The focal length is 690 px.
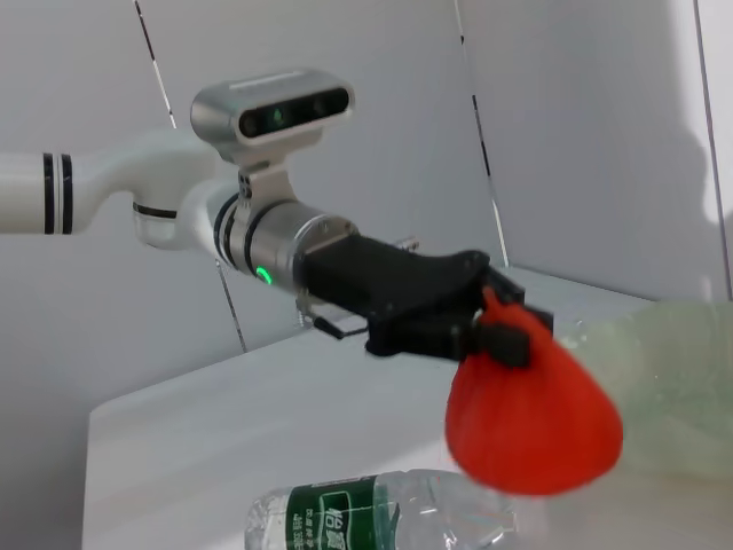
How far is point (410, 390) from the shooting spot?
26.77 inches

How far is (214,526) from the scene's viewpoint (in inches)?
20.73

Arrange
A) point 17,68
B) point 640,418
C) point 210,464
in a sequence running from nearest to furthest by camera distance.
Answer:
1. point 640,418
2. point 210,464
3. point 17,68

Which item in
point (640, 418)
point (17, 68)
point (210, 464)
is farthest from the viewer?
point (17, 68)

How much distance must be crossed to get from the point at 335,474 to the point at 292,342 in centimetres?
37.3

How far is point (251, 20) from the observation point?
85.7 cm

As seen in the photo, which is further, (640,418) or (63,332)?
(63,332)

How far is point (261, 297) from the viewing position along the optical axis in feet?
3.054

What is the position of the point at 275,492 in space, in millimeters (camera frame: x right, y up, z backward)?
(-62, -135, -437)

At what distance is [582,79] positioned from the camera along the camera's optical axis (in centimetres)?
75.1

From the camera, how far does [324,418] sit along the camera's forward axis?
0.665 meters

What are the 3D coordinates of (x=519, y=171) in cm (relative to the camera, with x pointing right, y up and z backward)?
(19.3, 14.0, -92.4)

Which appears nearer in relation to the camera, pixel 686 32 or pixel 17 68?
pixel 686 32

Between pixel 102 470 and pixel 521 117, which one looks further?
pixel 521 117

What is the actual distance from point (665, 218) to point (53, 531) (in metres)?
0.829

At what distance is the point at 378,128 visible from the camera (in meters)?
0.936

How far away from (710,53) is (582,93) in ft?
0.584

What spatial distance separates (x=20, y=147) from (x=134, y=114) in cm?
13.3

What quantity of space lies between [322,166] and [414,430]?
439 millimetres

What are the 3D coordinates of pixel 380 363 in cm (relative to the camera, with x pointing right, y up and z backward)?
(0.7, -9.6, -76.5)

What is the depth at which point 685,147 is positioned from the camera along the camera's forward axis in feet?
2.130

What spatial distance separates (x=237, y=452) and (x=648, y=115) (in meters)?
0.505

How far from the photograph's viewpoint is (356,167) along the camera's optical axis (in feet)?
3.073
